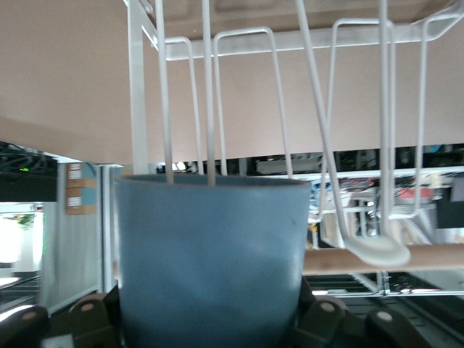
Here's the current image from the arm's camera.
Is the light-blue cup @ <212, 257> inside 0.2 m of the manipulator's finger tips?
yes

